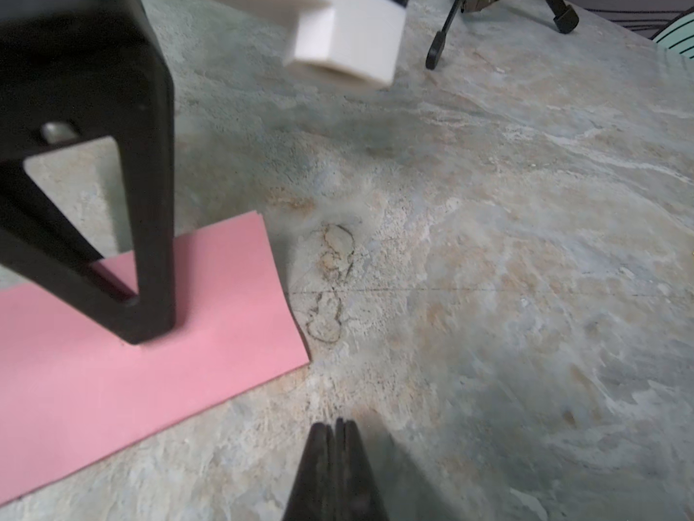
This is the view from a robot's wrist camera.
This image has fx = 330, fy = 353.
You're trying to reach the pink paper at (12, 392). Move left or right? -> Left.
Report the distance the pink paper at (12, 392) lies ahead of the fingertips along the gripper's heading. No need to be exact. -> Around 11mm.
